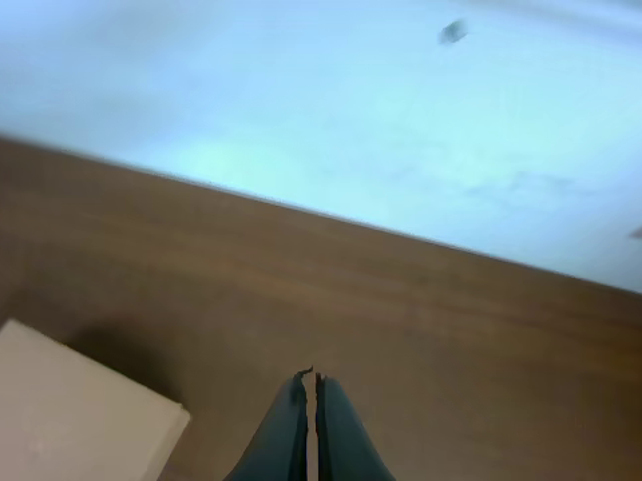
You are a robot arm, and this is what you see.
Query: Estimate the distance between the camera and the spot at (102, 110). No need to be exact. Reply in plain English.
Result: In camera coordinates, the spot at (102, 110) has a depth of 56 centimetres.
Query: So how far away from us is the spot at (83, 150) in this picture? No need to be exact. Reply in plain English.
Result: Seen from the camera, the spot at (83, 150) lies at a depth of 65 centimetres.
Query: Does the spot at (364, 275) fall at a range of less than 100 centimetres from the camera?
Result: yes
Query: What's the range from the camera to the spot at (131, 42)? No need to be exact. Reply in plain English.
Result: The distance between the lens and the spot at (131, 42) is 46 centimetres.
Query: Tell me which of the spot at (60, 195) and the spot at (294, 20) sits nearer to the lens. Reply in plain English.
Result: Comparing the spot at (60, 195) with the spot at (294, 20), the nearer to the camera is the spot at (294, 20).
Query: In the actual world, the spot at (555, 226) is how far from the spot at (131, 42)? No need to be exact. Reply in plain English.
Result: Straight-line distance, the spot at (555, 226) to the spot at (131, 42): 57 centimetres.
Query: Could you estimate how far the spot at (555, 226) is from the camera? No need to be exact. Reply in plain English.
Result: From the lens, the spot at (555, 226) is about 59 centimetres away.
